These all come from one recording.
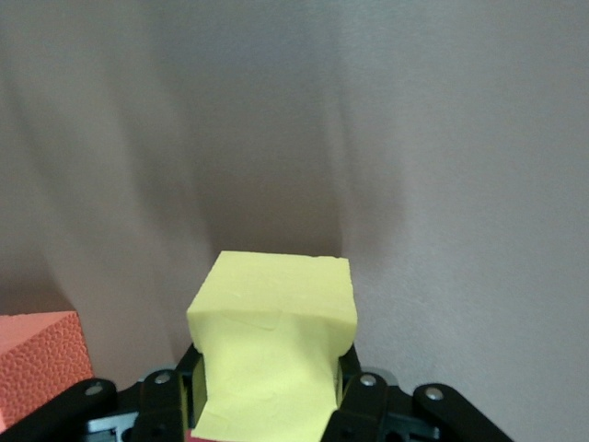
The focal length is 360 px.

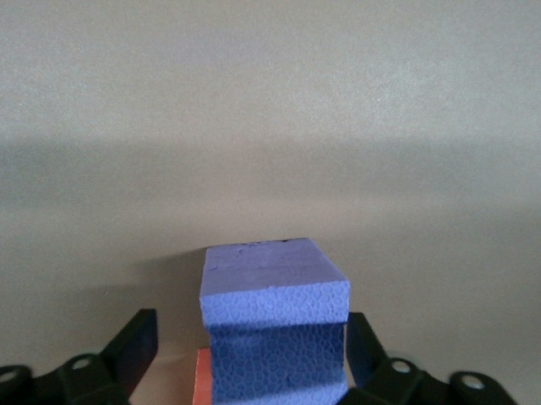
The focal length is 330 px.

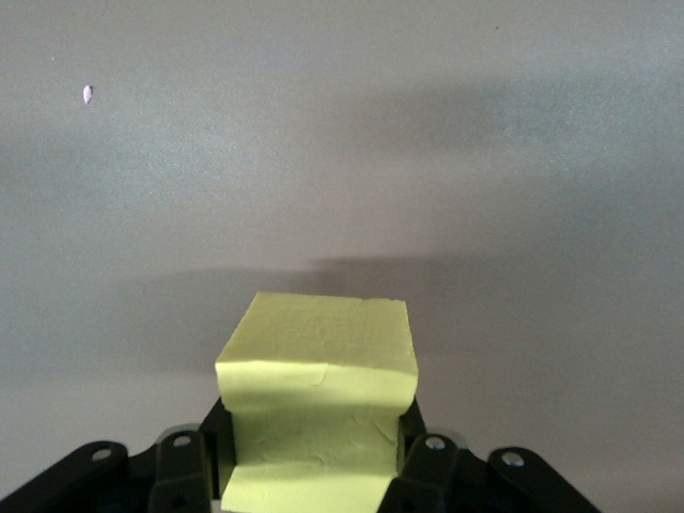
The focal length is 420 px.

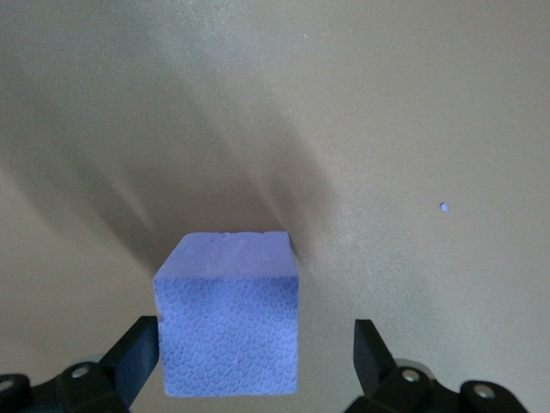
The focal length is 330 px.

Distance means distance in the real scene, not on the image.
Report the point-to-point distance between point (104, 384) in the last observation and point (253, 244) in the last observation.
9.1 centimetres
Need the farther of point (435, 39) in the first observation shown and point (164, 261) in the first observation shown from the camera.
point (164, 261) in the first observation shown
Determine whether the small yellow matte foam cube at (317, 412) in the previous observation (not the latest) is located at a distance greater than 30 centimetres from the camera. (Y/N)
N
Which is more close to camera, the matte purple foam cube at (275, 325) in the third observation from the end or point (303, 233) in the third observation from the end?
the matte purple foam cube at (275, 325) in the third observation from the end
